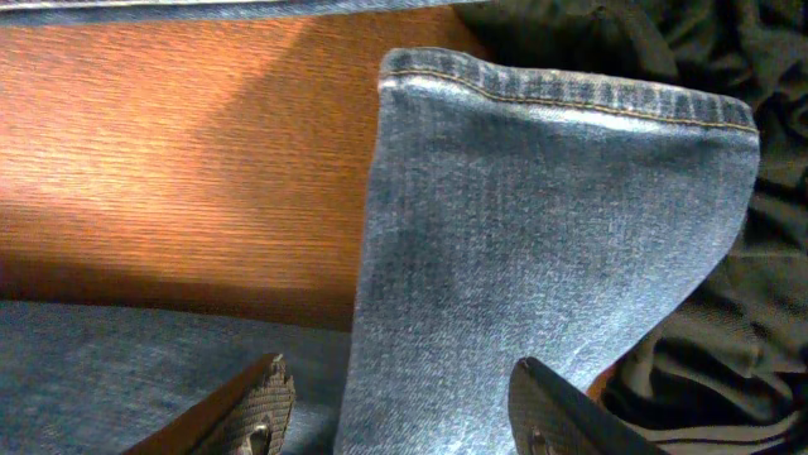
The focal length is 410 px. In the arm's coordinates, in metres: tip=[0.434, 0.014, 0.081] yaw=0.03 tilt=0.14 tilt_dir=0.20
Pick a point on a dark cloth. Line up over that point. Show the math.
Dark cloth: at (711, 373)
Spot straight below the gripper: (384, 289)
Gap right in the image: about 0.164 m
Gap up in the image: about -0.077 m
Image right, in the arm's axes = (cos(yaw), sin(yaw)) = (cos(0.03), sin(0.03)) = (1.000, 0.030)
Image up, in the arm's axes = (-sin(yaw), cos(yaw)) = (-0.030, 1.000)
Move = gap right * image right + gap up * image up = 0.164 * (1.000, 0.030) + (-0.077) * (-0.030, 1.000) = (0.166, -0.072) m
Target = tip + move = (0.434, 0.014) + (0.166, -0.072) = (0.600, -0.058) m
Distance to move = sqrt(0.166^2 + (-0.072)^2) = 0.181 m
Lined up before the move (within 0.02 m)? 0.181 >= 0.02, so no
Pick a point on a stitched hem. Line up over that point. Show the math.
Stitched hem: at (654, 101)
Spot straight below the gripper: (384, 289)
Gap right in the image: about 0.095 m
Gap up in the image: about 0.054 m
Image right, in the arm's axes = (cos(yaw), sin(yaw)) = (cos(0.03), sin(0.03)) = (1.000, 0.030)
Image up, in the arm's axes = (-sin(yaw), cos(yaw)) = (-0.030, 1.000)
Move = gap right * image right + gap up * image up = 0.095 * (1.000, 0.030) + 0.054 * (-0.030, 1.000) = (0.093, 0.057) m
Target = tip + move = (0.434, 0.014) + (0.093, 0.057) = (0.527, 0.071) m
Distance to move = sqrt(0.093^2 + 0.057^2) = 0.109 m
Lined up before the move (within 0.02 m)? 0.109 >= 0.02, so no
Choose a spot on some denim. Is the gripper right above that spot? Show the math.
Denim: at (559, 188)
Spot straight below the gripper: (384, 289)
Gap right in the image: about 0.060 m
Gap up in the image: about 0.027 m
Image right, in the arm's axes = (cos(yaw), sin(yaw)) = (cos(0.03), sin(0.03)) = (1.000, 0.030)
Image up, in the arm's axes = (-sin(yaw), cos(yaw)) = (-0.030, 1.000)
Move = gap right * image right + gap up * image up = 0.060 * (1.000, 0.030) + 0.027 * (-0.030, 1.000) = (0.059, 0.029) m
Target = tip + move = (0.434, 0.014) + (0.059, 0.029) = (0.493, 0.043) m
Distance to move = sqrt(0.059^2 + 0.029^2) = 0.066 m
Lined up (within 0.02 m)? 0.066 >= 0.02, so no
